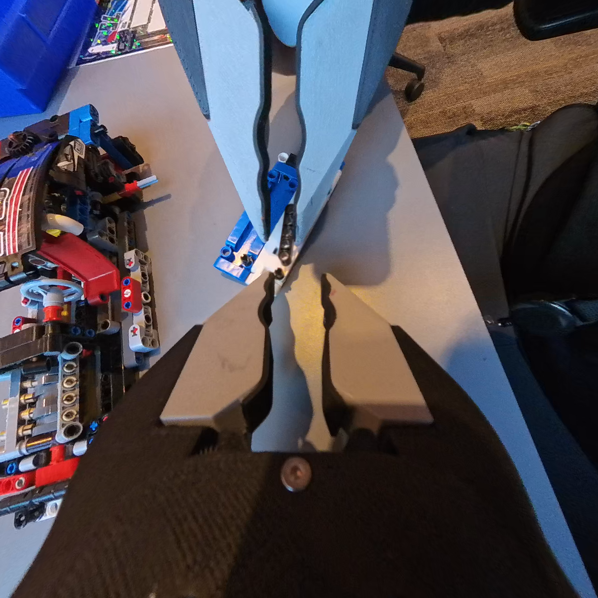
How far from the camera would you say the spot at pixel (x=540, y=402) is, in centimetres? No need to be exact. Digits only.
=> 20
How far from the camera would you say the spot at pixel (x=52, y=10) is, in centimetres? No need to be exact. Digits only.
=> 26
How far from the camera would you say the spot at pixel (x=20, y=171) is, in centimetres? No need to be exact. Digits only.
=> 14
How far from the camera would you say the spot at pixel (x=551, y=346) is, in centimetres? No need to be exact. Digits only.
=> 18
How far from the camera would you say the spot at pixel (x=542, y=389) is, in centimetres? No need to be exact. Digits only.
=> 20
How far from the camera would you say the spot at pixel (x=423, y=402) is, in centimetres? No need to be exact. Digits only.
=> 7
